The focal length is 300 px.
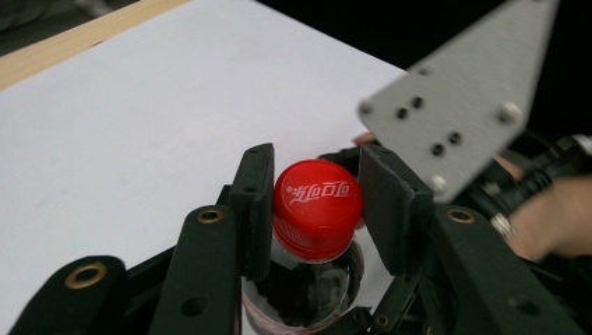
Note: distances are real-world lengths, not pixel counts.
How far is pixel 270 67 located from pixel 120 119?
0.21 m

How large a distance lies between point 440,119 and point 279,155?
0.26 meters

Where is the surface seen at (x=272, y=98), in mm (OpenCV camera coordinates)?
(-32, -95, 415)

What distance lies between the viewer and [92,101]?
1.220 ft

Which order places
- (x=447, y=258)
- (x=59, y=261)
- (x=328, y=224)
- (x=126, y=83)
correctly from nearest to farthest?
(x=447, y=258) < (x=328, y=224) < (x=59, y=261) < (x=126, y=83)

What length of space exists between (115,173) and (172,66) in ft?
0.60

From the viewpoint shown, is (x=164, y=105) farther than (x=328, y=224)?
Yes

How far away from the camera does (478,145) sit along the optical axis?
0.10m

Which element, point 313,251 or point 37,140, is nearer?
point 313,251

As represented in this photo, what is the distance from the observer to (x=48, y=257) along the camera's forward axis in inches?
10.43

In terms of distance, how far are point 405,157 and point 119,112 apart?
365 millimetres

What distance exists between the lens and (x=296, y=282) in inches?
4.81

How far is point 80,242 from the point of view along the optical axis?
27.6cm

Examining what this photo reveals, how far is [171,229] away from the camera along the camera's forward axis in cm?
29.3

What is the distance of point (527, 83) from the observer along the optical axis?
4.09 inches

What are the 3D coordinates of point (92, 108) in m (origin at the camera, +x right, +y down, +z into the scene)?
(-0.247, -0.072, 0.365)

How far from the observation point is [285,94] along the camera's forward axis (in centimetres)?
42.3

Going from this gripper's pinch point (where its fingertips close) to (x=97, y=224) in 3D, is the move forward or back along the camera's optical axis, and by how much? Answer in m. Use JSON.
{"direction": "forward", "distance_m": 0.175}

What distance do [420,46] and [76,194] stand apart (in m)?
0.74

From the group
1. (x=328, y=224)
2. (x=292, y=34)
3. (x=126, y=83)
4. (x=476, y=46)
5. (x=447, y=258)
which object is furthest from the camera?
(x=292, y=34)

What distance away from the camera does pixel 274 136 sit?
0.38 meters

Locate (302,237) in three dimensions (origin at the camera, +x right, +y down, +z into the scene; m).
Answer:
(0.002, 0.022, 0.094)

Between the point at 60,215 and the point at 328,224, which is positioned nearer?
the point at 328,224

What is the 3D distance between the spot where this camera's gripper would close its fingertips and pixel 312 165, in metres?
0.01

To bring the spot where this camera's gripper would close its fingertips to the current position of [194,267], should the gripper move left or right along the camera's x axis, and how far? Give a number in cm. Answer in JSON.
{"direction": "left", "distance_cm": 2.9}

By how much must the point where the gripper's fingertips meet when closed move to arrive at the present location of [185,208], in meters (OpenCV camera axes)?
(-0.123, 0.040, 0.196)

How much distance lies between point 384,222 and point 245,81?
377 mm
